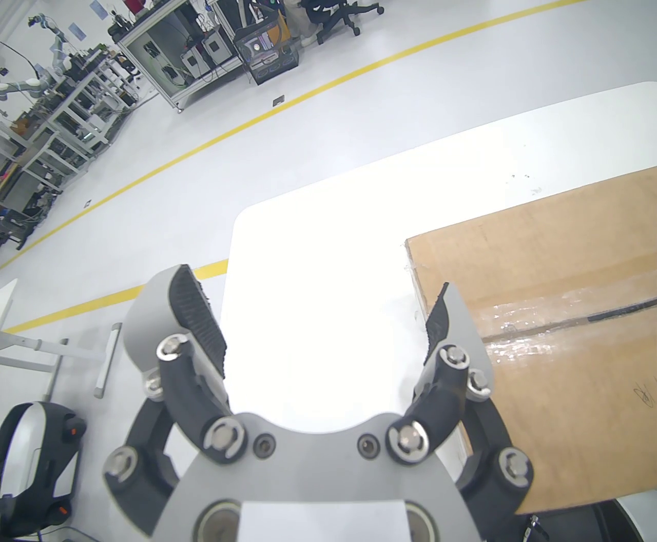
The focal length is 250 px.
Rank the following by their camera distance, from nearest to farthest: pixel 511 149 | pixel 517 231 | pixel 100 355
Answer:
pixel 517 231, pixel 511 149, pixel 100 355

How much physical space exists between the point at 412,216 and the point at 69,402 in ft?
7.80

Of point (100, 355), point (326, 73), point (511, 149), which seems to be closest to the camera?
point (511, 149)

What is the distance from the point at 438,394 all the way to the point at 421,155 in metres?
0.56

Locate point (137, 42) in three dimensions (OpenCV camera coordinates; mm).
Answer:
(-1877, -2372, 2284)

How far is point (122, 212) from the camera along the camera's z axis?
7.786 feet

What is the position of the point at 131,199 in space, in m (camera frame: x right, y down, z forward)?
(-1.907, -0.741, 2.416)

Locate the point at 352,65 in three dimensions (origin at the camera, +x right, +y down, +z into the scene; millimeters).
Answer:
(269, -1646, 1884)

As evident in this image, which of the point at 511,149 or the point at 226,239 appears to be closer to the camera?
the point at 511,149

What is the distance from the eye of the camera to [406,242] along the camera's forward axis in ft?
0.90

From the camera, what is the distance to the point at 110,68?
3735 mm

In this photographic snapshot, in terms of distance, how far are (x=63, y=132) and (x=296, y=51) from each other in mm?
3676

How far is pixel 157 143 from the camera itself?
275.2cm

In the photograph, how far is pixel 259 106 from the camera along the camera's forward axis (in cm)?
216.1

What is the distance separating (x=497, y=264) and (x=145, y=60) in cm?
373.7

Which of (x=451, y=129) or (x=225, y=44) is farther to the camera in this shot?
(x=225, y=44)

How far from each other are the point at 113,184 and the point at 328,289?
3533mm

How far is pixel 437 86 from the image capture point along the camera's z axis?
1.44 metres

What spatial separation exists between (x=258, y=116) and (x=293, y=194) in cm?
193.1

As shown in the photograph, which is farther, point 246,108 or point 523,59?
point 246,108

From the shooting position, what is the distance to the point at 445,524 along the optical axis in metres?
0.05

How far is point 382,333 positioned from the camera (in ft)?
1.30

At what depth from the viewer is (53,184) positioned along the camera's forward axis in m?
3.66
